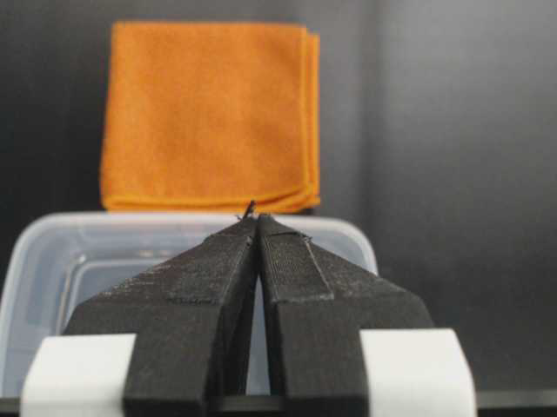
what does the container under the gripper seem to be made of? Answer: translucent plastic
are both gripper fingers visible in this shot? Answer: Yes, both fingers are in view.
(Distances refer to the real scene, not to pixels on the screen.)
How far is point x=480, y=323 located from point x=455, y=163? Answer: 11.2 cm
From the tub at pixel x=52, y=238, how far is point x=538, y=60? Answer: 37.3 cm
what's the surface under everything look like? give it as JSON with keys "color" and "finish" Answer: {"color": "dark grey", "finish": "smooth"}
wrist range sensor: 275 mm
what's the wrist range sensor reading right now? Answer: The wrist range sensor reads 275 mm.
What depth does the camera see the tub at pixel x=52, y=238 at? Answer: 33.1 cm
